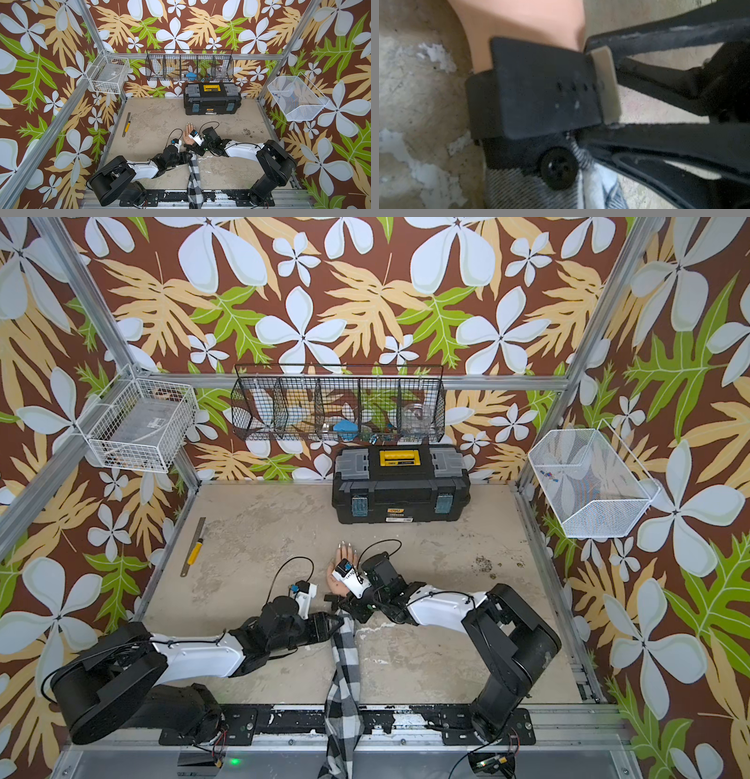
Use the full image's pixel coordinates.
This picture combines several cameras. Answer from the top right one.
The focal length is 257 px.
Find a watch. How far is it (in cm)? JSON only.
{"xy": [539, 96], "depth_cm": 8.0}
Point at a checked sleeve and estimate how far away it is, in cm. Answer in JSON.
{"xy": [550, 206], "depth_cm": 8.2}
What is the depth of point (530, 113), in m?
0.077
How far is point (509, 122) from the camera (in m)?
0.073
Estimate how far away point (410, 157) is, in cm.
9.7
